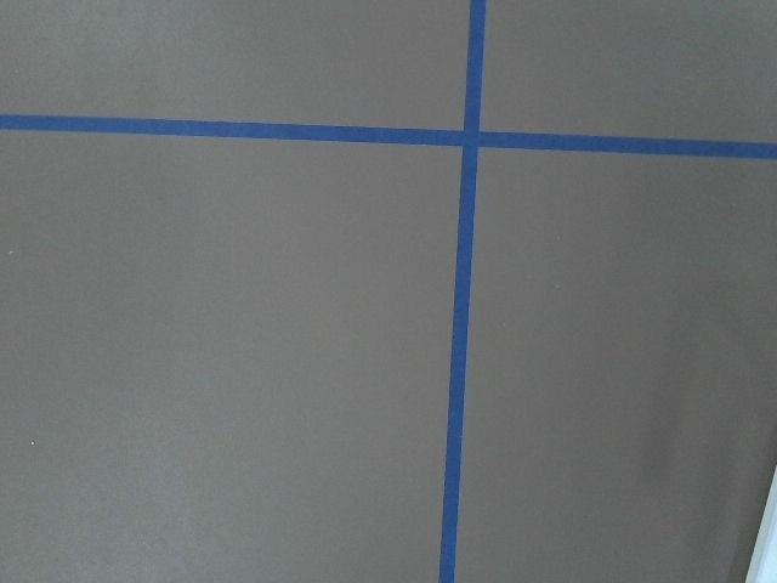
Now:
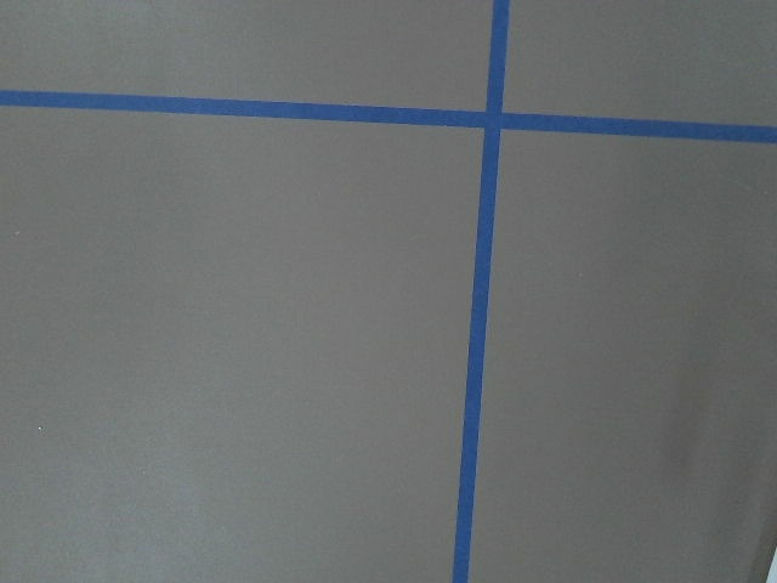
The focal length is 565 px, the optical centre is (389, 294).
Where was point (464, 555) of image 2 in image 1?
[449, 562]
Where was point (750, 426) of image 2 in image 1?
[725, 432]
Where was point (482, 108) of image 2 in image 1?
[460, 127]
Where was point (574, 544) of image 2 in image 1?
[557, 550]
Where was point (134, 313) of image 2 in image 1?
[124, 329]
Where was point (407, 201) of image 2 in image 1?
[389, 217]
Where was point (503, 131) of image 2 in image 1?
[480, 149]
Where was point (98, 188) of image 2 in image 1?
[90, 208]
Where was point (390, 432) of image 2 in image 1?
[375, 442]
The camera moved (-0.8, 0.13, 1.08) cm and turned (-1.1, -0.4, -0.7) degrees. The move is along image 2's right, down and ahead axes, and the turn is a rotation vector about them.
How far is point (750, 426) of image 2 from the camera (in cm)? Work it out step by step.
Match in image 1: (725, 432)
Lens distortion: small
Corrected for the turn = (725, 432) rotated by (1.1, 0.4, 0.7) degrees = (727, 425)
Disparity in x = 727 - 750 = -23 px
Pixels from centre = 727 - 389 = 338 px
Depth = (focal length · move right - pixels from centre · move ahead) / disparity = (565 · (-0.8) - 338 · 1.08) / (-23) = (-452 - 365.04) / (-23) = -817.04 / (-23) = 35.5 cm
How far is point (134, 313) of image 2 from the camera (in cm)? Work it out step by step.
Match in image 1: (124, 329)
Lens distortion: small
Corrected for the turn = (124, 329) rotated by (1.1, 0.4, 0.7) degrees = (129, 315)
Disparity in x = 129 - 134 = -5 px, too small to triangulate
Depth by eye ≈ 36.4 cm
